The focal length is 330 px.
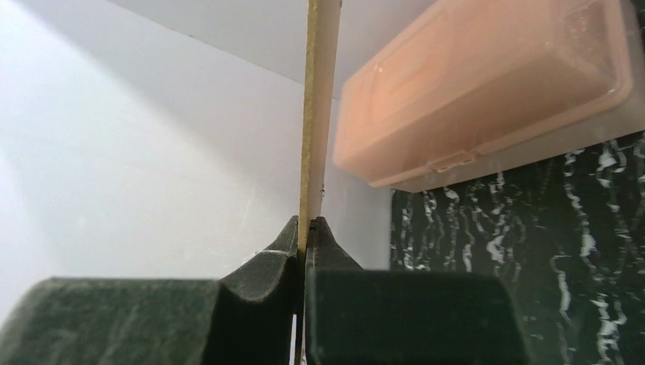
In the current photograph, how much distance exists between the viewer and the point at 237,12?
0.62 m

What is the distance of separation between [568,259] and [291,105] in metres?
0.57

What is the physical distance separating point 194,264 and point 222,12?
1.510 feet

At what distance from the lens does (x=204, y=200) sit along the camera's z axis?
592mm

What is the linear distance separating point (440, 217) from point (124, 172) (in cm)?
56.3

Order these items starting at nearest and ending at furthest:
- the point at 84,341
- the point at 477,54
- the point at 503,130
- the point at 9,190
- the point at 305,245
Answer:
the point at 84,341
the point at 305,245
the point at 477,54
the point at 503,130
the point at 9,190

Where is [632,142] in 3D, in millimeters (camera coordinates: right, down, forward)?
(374, -48, 397)

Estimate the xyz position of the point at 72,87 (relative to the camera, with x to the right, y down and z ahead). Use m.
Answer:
(-0.409, -0.155, 0.543)

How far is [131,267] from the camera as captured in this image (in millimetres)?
510

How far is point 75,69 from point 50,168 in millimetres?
176

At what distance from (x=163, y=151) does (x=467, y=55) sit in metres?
0.50

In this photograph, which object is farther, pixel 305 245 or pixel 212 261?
pixel 212 261

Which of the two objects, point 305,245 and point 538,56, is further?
point 538,56

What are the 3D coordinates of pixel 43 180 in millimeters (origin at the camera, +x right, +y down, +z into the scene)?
(-414, -3, 491)

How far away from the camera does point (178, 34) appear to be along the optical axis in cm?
66.2

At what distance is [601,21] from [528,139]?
0.14 m

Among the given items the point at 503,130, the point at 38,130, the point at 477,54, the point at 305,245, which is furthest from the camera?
the point at 38,130

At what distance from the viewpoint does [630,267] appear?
0.37 m

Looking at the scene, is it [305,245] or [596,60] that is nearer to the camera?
[305,245]

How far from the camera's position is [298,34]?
65.3cm

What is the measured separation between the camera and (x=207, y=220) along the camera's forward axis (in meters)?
0.58

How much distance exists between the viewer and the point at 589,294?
1.287 feet

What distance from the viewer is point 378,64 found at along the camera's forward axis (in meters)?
0.57
